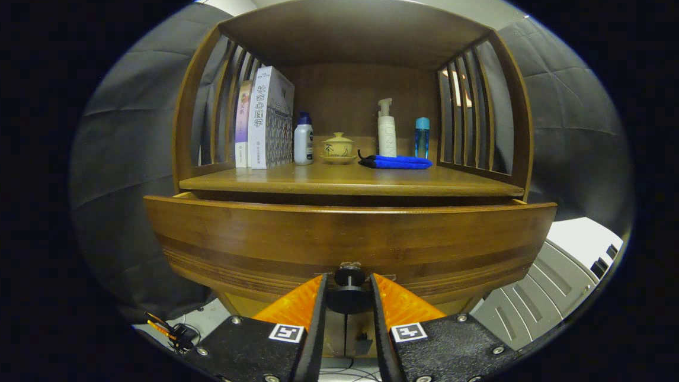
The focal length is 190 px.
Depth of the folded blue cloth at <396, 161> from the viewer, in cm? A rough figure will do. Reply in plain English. The z-distance from the camera to the folded blue cloth at <396, 161> is 38 centimetres.
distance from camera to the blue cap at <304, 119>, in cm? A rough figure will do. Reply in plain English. The camera sees the blue cap at <304, 119> at a depth of 40 centimetres.
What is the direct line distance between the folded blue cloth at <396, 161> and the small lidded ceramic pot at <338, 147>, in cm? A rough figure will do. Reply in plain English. As the crow flies, the folded blue cloth at <396, 161> to the small lidded ceramic pot at <338, 147> is 13 centimetres.
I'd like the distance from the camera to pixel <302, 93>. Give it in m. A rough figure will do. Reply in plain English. The depth of pixel <302, 93> is 0.50 metres.
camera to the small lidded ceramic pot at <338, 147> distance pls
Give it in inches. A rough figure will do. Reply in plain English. The depth of the small lidded ceramic pot at <338, 147> is 16 inches.
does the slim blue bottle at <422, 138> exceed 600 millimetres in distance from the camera No.
